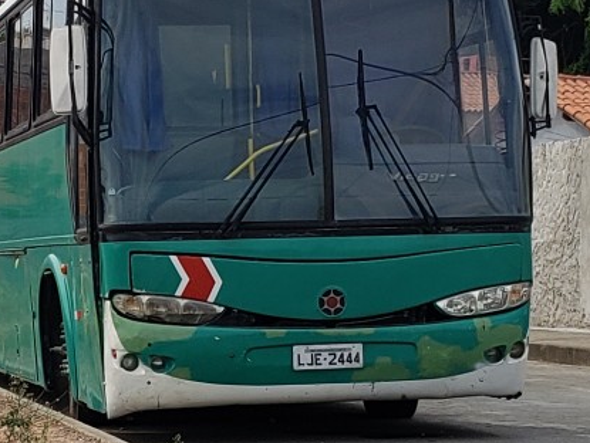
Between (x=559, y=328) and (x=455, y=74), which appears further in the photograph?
(x=559, y=328)

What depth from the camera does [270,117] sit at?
10.4 metres

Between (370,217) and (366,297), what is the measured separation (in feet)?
1.49

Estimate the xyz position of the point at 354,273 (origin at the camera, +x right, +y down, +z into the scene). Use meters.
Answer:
(0.34, 0.29, 10.30)

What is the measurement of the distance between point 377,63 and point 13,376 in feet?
17.5

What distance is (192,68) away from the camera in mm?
10453

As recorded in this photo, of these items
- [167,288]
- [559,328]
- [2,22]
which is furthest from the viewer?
[559,328]

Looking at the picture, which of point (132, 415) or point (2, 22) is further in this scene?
point (2, 22)

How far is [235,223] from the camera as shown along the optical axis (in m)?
10.2

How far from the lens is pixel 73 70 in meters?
10.4

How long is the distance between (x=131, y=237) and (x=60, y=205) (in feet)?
5.26

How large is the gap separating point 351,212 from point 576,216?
13.6 metres

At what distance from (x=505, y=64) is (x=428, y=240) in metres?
1.24

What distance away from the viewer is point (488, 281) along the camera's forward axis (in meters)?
10.5

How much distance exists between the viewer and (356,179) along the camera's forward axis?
1041cm

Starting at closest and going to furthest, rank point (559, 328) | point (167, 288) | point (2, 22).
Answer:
point (167, 288) < point (2, 22) < point (559, 328)

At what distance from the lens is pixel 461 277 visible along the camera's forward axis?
10.5 m

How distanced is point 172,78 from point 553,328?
14341 mm

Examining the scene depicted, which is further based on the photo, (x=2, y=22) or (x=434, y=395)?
(x=2, y=22)

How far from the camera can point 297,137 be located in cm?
1036

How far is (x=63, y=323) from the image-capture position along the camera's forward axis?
11.8m

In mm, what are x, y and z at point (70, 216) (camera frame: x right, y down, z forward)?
(-1397, -31, 11241)

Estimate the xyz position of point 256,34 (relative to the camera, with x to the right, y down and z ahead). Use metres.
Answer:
(-0.22, -1.09, 10.52)
